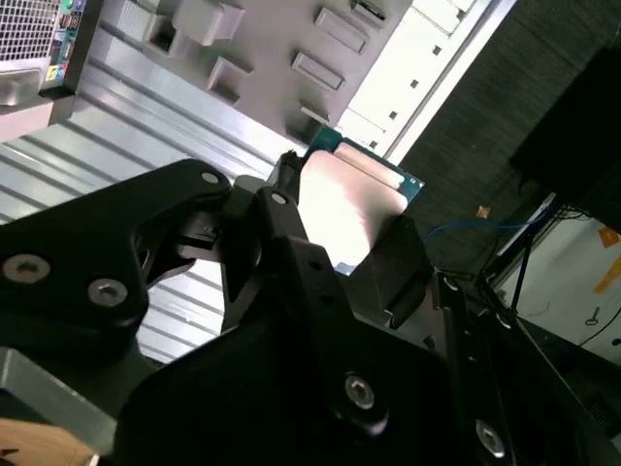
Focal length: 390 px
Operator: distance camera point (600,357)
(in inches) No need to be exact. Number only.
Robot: 63
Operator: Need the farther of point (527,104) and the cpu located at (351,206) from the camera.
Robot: point (527,104)
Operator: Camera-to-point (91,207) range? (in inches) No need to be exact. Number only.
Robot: 3
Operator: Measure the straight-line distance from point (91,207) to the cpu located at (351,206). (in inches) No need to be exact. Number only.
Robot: 4
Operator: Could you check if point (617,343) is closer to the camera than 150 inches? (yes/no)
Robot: yes
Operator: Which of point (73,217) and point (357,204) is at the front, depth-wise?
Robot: point (73,217)
